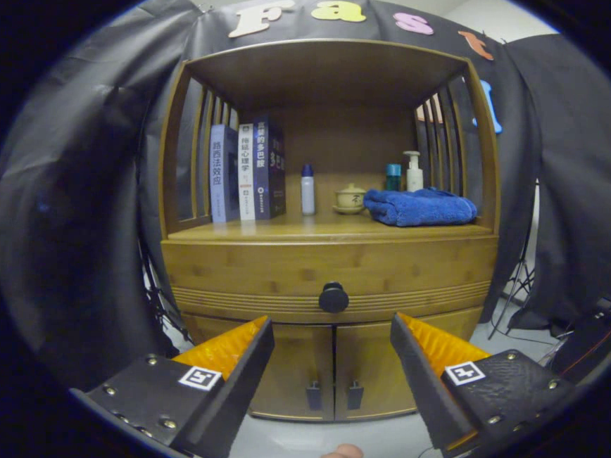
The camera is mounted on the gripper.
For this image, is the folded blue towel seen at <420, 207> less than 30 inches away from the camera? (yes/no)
Yes.
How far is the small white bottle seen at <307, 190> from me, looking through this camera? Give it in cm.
54.7
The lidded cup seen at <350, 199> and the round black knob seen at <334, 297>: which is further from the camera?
lidded cup
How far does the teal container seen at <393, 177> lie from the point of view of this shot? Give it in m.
0.548
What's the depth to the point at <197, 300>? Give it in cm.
32.6
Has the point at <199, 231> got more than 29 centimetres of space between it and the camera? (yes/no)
Yes.
